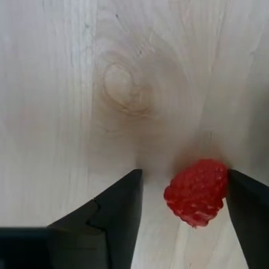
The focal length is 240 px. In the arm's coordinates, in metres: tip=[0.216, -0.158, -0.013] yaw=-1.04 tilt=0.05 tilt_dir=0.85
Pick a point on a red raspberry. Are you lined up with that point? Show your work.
Red raspberry: pixel (197, 191)
Where the gripper would land: (178, 178)
Offset right in the image ≈ 0.007 m
Offset up in the image ≈ 0.000 m
Image right, in the arm's axes = (cos(yaw), sin(yaw)) = (cos(-1.04), sin(-1.04)) = (0.506, -0.862)
Image up, in the arm's axes = (-sin(yaw), cos(yaw)) = (0.862, 0.506)
Move = offset right × image right + offset up × image up = 0.007 × (0.506, -0.862) + 0.000 × (0.862, 0.506) = (0.004, -0.006) m
Goal = tip + move = (0.216, -0.158) + (0.004, -0.006) = (0.220, -0.164) m
Length of the move = √(0.004² + (-0.006)²) = 0.007 m
Lined up (within 0.02 m)? 0.007 < 0.02, so yes
